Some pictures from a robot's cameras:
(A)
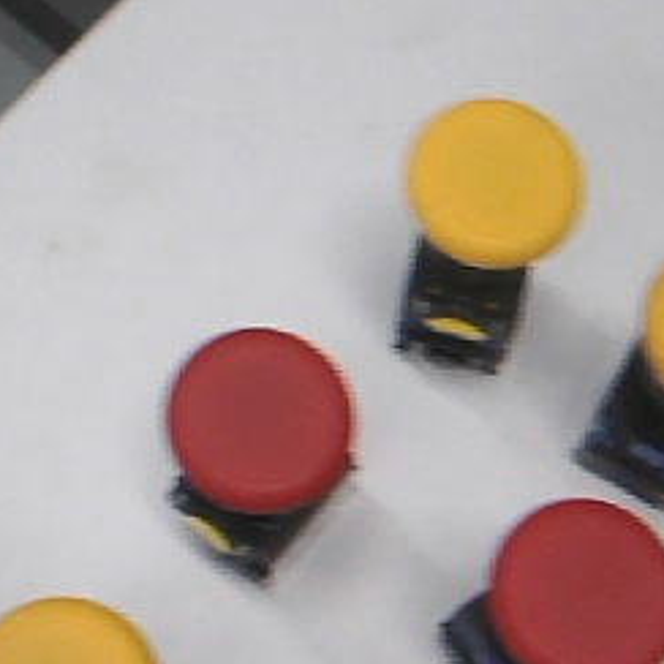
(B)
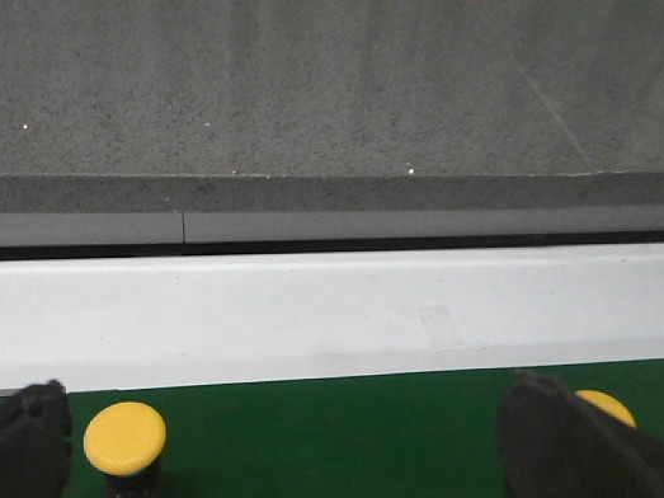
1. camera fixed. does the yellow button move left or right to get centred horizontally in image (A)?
left
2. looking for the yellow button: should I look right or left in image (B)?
left
